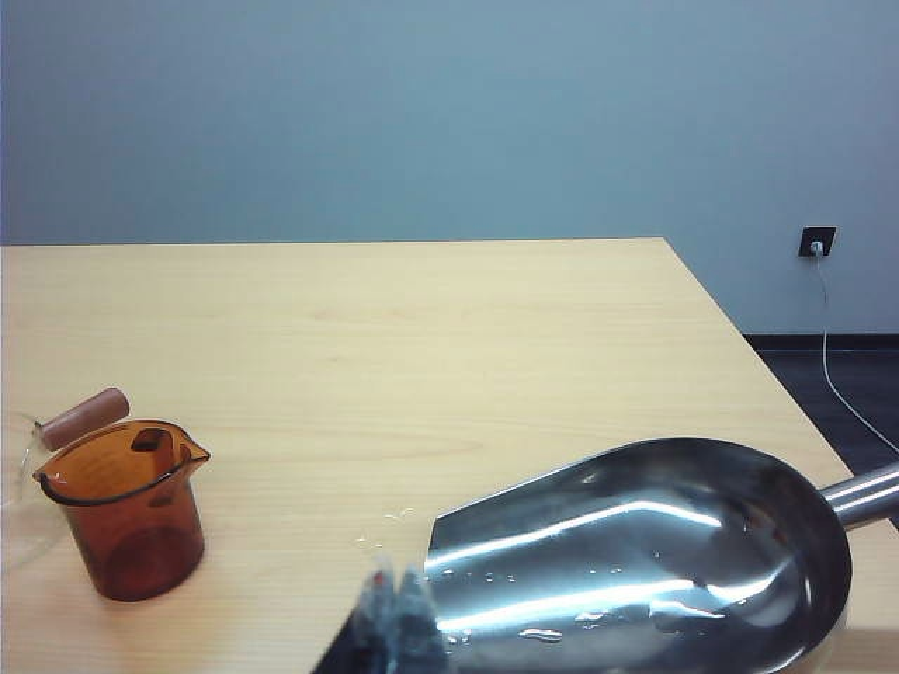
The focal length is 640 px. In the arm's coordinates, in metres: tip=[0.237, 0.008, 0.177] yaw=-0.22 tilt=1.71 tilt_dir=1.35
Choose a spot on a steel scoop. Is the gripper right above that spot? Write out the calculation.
Steel scoop: pixel (632, 563)
Where the gripper would land: below the picture
Gap right in the picture ~ 0.078 m
Gap up in the picture ~ 0.141 m
Picture right, in the arm's axes = (cos(yaw), sin(yaw)) = (cos(-0.22), sin(-0.22)) = (0.976, -0.218)
Picture up, in the arm's axes = (-sin(yaw), cos(yaw)) = (0.218, 0.976)
Move = gap right * picture right + gap up * picture up = 0.078 * (0.976, -0.218) + 0.141 * (0.218, 0.976) = (0.107, 0.121) m
Goal = tip + move = (0.237, 0.008) + (0.107, 0.121) = (0.344, 0.129) m
Length of the move = sqrt(0.107**2 + 0.121**2) = 0.162 m
Lined up (within 0.02 m)? 0.162 >= 0.02, so no
